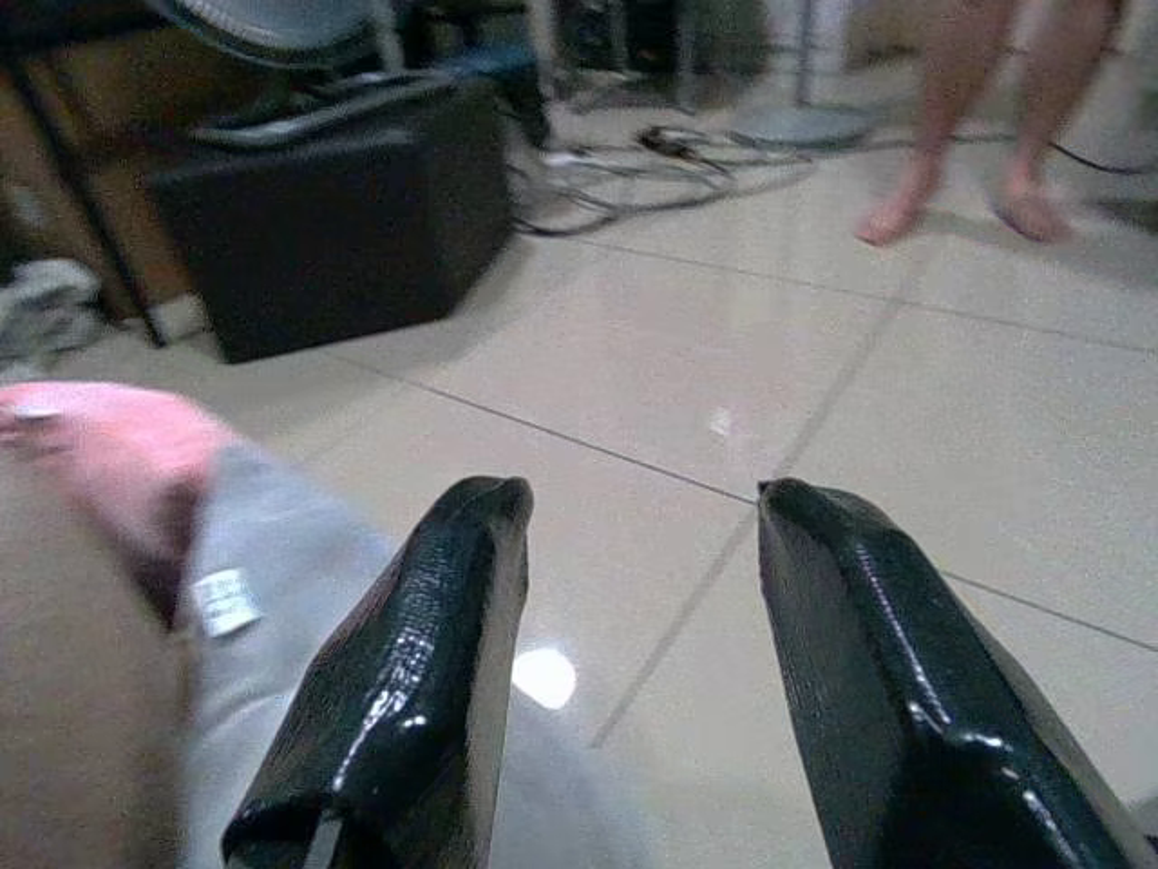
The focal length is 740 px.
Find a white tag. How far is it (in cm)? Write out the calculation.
Location: (223, 598)
Edges: (199, 612), (249, 591)
Apparent size = sqrt((249 - 199)^2 + (612 - 591)^2) = 54 px
True size ≈ 2.1 cm
Distance from the camera = focal length * true size / apparent size = 740 * 2.1 / 54 = 28.8 cm
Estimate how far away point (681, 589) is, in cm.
73.8
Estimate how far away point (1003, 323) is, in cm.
103.5
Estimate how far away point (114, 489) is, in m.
0.41
